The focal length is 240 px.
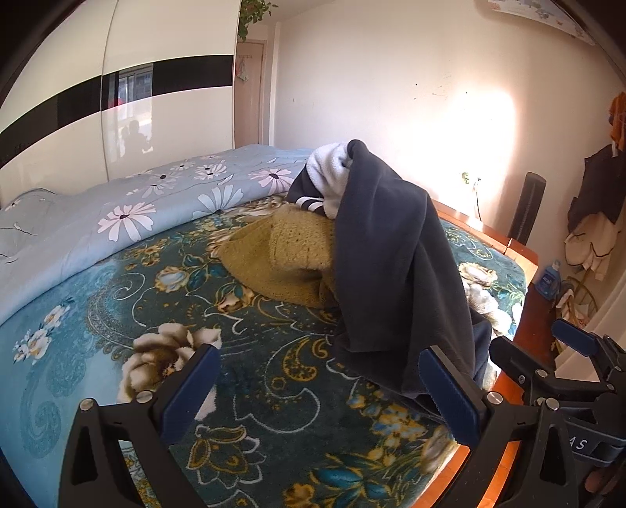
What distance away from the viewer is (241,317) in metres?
0.335

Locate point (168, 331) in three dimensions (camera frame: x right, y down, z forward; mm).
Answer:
(-220, 93, 300)

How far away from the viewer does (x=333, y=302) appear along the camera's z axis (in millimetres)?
356

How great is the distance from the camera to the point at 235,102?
159.0cm

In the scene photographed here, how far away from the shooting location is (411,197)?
22.2cm

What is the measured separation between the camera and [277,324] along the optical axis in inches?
12.90

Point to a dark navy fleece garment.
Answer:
[395, 250]

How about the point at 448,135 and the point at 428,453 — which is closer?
the point at 428,453

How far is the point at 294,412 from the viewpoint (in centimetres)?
22.7

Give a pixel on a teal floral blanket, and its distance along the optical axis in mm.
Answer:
[117, 313], 312 mm

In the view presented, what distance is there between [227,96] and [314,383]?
6.802 ft

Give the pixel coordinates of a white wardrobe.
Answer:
[117,117]

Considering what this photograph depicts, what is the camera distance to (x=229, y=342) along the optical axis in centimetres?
29.6

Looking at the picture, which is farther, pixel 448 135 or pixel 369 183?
pixel 448 135

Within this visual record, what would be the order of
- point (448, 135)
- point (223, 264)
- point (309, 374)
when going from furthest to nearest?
point (448, 135) → point (223, 264) → point (309, 374)

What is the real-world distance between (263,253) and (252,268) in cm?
3.0

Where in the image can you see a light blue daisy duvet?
[129,211]

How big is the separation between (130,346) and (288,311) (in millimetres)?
258

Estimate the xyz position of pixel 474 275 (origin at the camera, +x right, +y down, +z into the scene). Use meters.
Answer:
(0.313, 0.013, 0.400)

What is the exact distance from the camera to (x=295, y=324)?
33.0 centimetres

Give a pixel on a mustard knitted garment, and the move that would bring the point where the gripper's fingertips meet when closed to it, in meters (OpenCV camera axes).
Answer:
(290, 254), offset (-0.028, -0.051, 0.128)

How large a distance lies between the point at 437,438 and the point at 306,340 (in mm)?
211
